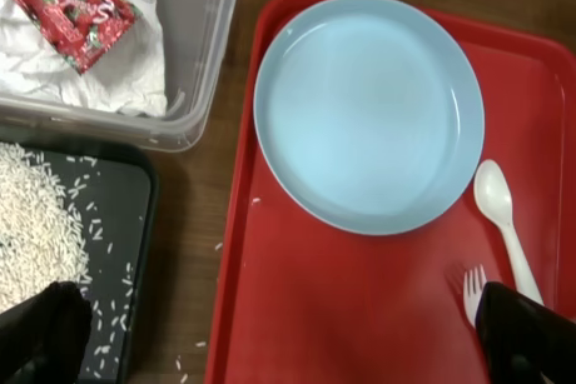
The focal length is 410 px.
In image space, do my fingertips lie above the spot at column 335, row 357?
Yes
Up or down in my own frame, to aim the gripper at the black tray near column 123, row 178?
Down
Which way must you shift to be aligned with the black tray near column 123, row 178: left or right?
Left
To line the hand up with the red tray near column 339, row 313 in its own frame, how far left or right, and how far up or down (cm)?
4.2 centimetres to the right, then 16.5 centimetres down
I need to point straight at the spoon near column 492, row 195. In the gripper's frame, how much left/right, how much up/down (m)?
0.170 metres to the right, then 0.099 metres down
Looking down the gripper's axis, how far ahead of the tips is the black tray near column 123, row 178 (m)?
0.181 metres
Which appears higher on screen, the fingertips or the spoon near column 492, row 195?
The spoon near column 492, row 195
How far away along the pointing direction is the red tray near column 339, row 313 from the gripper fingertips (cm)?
15.2 centimetres
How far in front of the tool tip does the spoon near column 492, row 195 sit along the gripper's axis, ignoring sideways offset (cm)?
21.3 centimetres
